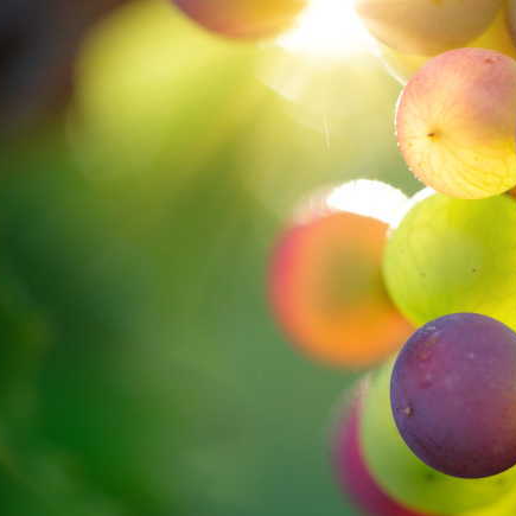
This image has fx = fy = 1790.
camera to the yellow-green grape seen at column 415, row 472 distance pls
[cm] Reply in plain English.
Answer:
In camera coordinates, the yellow-green grape seen at column 415, row 472 has a depth of 16.2 centimetres.
